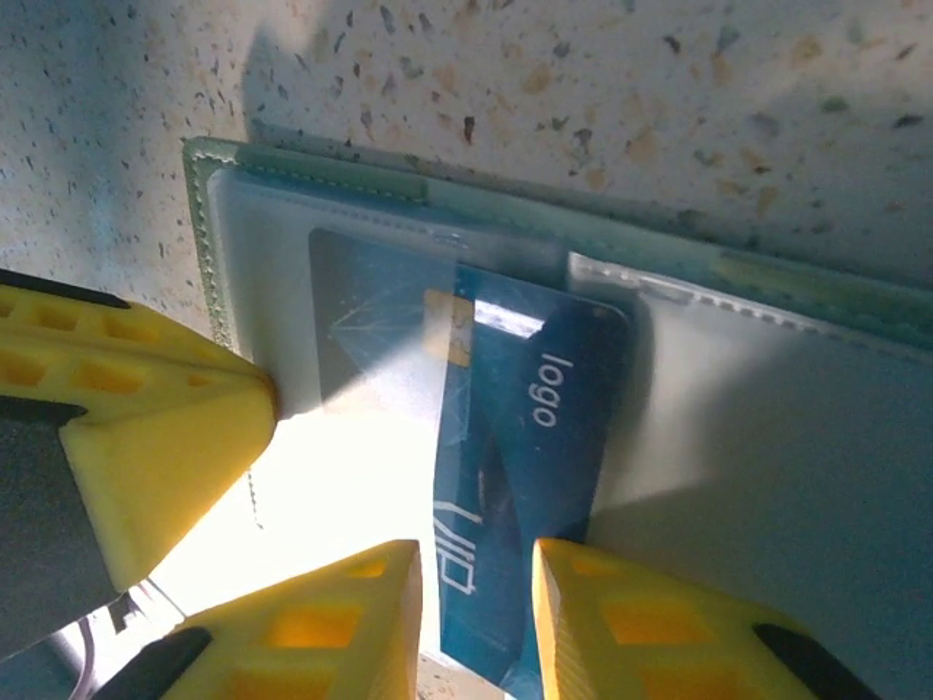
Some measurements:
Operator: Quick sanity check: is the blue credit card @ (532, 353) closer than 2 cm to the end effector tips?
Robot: Nope.
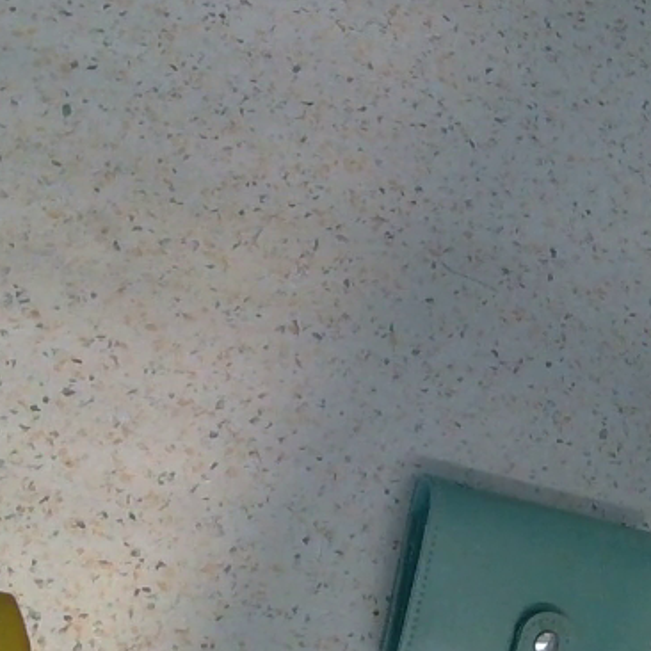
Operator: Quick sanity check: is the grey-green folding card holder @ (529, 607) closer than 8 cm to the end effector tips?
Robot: Nope.
